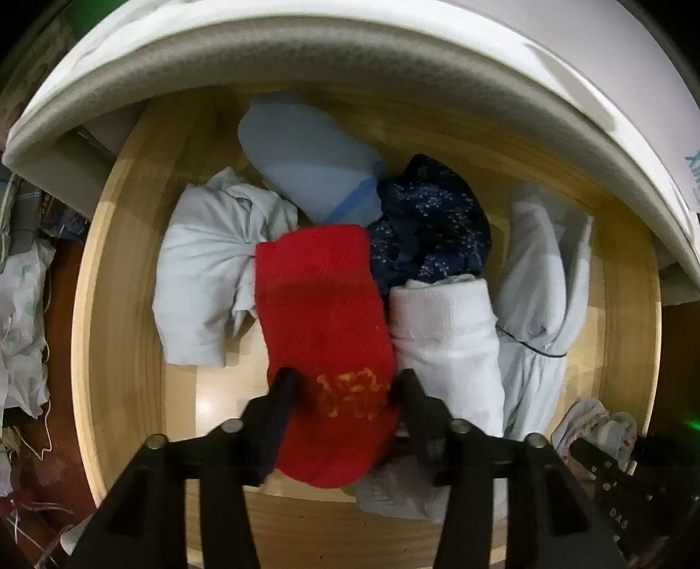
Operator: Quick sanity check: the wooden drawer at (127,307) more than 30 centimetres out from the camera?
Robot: no
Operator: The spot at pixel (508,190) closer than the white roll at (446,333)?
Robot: no
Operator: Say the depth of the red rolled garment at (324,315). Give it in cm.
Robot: Maybe 11 centimetres.
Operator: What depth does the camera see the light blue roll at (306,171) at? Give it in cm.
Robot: Looks like 13 centimetres.
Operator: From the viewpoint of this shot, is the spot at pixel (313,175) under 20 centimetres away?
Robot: yes
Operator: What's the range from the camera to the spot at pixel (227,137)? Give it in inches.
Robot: It's about 6 inches away.
